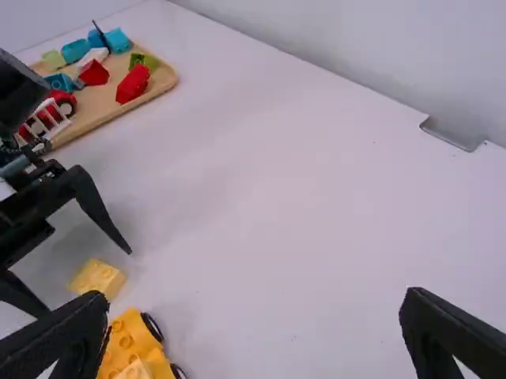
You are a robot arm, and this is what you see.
Operator: The yellow block near (97, 275): left or right of the hand?
Robot: Left.
Operator: Tell me the along-axis distance from the gripper's tips to the yellow block near (97, 275). Answer in meters.
Robot: About 0.142 m.
